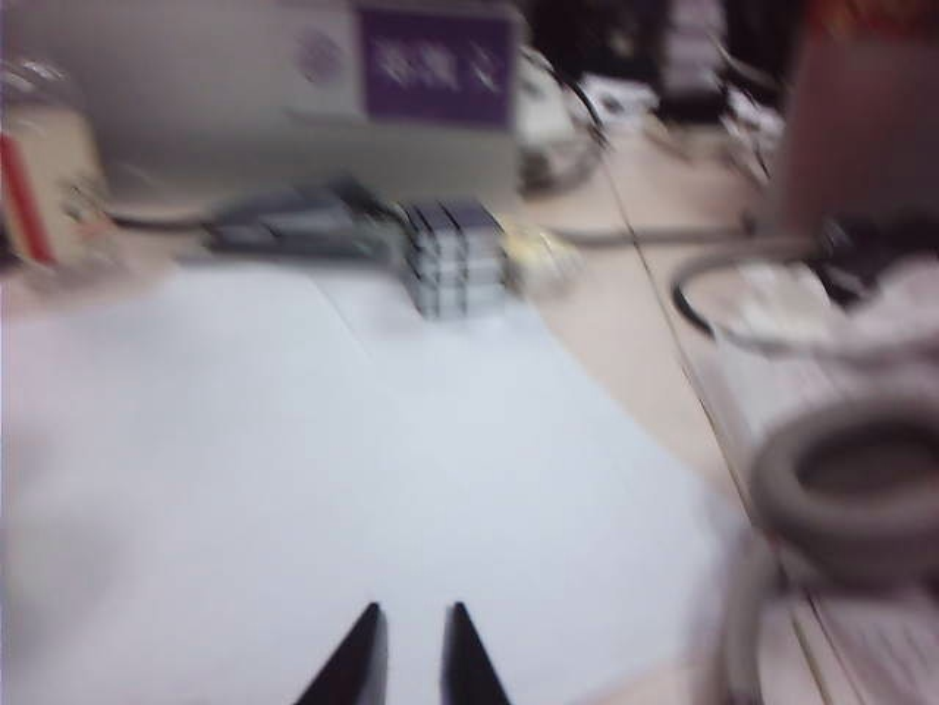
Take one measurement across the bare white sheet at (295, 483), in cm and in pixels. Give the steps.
True span ≈ 32.3 cm
Edge pixels: (12, 483), (703, 483)
Apparent span = 703 − 12 = 691 px
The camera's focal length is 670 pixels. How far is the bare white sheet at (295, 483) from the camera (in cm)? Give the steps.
Distance from the camera = focal length × true span / apparent span = 670 × 32.3 / 691 = 31.3 cm
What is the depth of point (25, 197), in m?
0.42
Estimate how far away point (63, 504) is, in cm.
29.5
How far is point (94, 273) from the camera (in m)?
0.46
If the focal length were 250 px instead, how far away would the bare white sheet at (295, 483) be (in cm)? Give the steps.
Distance from the camera = focal length × true span / apparent span = 250 × 32.3 / 691 = 11.7 cm
